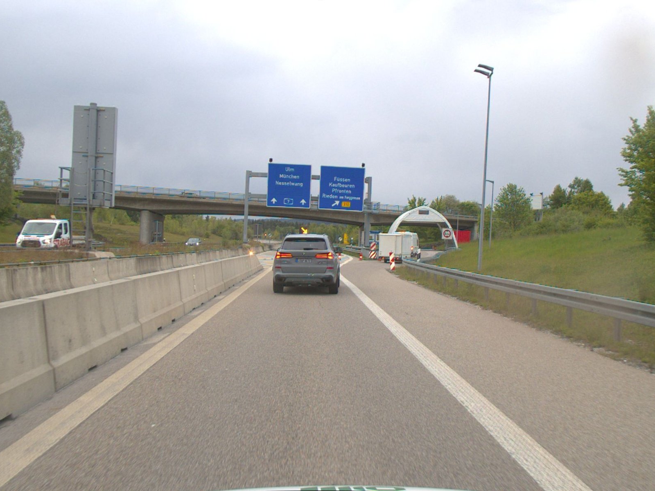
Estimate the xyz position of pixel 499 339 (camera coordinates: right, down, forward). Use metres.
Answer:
(2.82, 1.47, 10.87)

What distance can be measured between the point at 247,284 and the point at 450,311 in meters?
10.3

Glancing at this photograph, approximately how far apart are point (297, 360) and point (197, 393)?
2.24 metres

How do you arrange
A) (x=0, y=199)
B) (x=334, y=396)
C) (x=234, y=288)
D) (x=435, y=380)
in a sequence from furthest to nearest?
(x=0, y=199) → (x=234, y=288) → (x=435, y=380) → (x=334, y=396)

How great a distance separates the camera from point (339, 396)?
6740 millimetres

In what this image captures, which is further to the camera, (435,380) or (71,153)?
(71,153)

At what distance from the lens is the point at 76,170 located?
73.0 ft

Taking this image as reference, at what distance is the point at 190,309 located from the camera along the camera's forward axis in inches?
553

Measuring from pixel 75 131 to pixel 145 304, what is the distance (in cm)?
1379

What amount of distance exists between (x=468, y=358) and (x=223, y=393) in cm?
374

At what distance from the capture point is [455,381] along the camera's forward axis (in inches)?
296

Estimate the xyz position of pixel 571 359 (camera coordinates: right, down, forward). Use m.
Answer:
(3.32, 1.49, 9.06)

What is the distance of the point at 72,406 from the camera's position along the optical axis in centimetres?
600

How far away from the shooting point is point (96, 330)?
7933 millimetres

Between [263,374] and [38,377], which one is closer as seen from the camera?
[38,377]

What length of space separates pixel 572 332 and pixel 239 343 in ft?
19.6

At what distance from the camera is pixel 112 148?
22.3 meters

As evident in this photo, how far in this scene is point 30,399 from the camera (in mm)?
5907

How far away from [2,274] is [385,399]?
34.3 feet

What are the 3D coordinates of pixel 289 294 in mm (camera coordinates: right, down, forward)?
(-1129, 1391, 19602)

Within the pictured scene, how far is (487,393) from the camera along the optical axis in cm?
694

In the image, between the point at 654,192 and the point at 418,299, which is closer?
the point at 418,299

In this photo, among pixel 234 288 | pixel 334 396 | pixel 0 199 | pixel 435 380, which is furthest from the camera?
pixel 0 199
